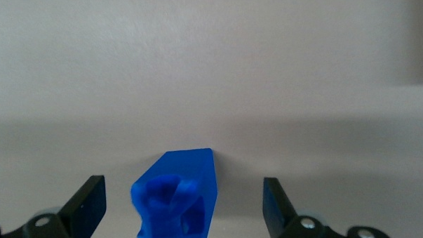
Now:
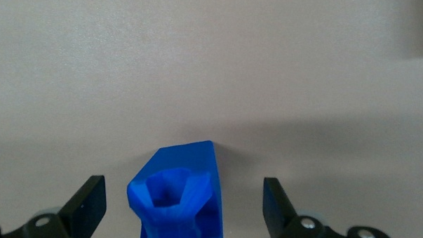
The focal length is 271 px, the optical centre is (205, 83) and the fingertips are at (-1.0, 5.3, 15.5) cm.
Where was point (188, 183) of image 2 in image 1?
[178, 188]
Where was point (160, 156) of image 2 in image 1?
[164, 160]
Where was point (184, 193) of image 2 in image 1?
[173, 197]
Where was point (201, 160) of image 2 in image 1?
[196, 167]
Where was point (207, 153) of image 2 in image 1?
[204, 160]
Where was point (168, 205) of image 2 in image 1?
[162, 206]
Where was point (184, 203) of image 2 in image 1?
[172, 205]
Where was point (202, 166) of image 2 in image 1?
[194, 173]
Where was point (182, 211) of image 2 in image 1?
[170, 212]
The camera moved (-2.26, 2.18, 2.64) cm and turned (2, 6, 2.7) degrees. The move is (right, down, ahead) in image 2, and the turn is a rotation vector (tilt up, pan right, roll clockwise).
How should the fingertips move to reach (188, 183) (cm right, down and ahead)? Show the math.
Match in image 1: (178, 188)
Lens distortion: small
Corrected for the turn = (178, 188) rotated by (-2, -6, -2.7) degrees = (154, 203)
Shift in x = 154 − 188 = -34 px
Pixels from centre = 154 − 205 = -51 px
Depth = (focal length × move right − pixels from centre × move ahead) / shift = (271 × (-2.26) − (-51) × 2.64) / (-34) = (-612.46 − (-134.64)) / (-34) = -477.82 / (-34) = 14.1 cm
Right of the camera = (x − centre x) × depth / focal length = (188 − 205) × 14.1 / 271 = -0.9 cm
Down from the camera = (y − centre y) × depth / focal length = (183 − 83) × 14.1 / 271 = 5.2 cm
From the fingertips = (right, down, depth) − fingertips = (-0.9, 5.2, 14.1) − (-1.0, 5.3, 15.5) = (0.1, -0.1, -1.4) cm
Would closing now pinch that exact spot? yes
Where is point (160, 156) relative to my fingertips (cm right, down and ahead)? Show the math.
Match in image 1: (164, 160)
Lens distortion: small
Corrected for the turn = (164, 160) rotated by (-2, -6, -2.7) degrees = (138, 175)
Shift in x = 138 − 160 = -22 px
Pixels from centre = 138 − 205 = -67 px
Depth = (focal length × move right − pixels from centre × move ahead) / shift = (271 × (-2.26) − (-67) × 2.64) / (-22) = (-612.46 − (-176.88)) / (-22) = -435.58 / (-22) = 19.8 cm
Right of the camera = (x − centre x) × depth / focal length = (160 − 205) × 19.8 / 271 = -3.3 cm
Down from the camera = (y − centre y) × depth / focal length = (156 − 83) × 19.8 / 271 = 5.3 cm
From the fingertips = (right, down, depth) − fingertips = (-3.3, 5.3, 19.8) − (-1.0, 5.3, 15.5) = (-2.3, 0.0, 4.3) cm
Would closing now pinch that exact spot? no
